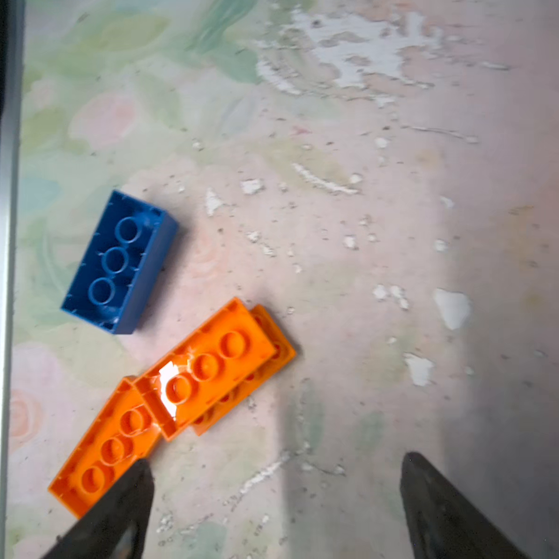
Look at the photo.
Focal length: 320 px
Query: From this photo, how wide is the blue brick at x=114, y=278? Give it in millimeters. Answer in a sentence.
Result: The span of the blue brick at x=114, y=278 from edge to edge is 38 millimeters.
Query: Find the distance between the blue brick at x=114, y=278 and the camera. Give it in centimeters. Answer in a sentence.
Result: The blue brick at x=114, y=278 lies at roughly 16.5 centimeters from the camera.
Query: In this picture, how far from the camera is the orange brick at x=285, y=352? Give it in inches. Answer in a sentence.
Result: The distance from the camera to the orange brick at x=285, y=352 is 6.3 inches.
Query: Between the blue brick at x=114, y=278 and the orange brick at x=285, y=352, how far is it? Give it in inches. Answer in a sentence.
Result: The actual distance between the orange brick at x=285, y=352 and the blue brick at x=114, y=278 is close to 3.8 inches.
